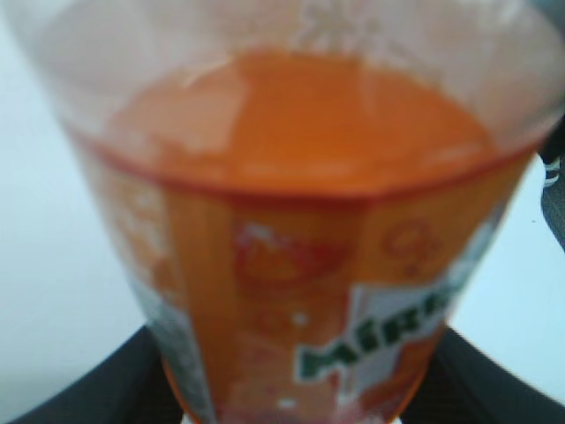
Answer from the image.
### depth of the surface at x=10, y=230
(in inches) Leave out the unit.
8.7

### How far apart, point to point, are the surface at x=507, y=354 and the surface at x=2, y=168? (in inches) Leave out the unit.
10.6

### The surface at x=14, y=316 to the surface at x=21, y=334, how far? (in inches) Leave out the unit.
0.4

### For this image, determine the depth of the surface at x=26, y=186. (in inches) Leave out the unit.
9.4

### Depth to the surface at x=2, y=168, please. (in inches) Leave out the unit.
9.6

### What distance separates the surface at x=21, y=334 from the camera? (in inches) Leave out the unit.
7.3

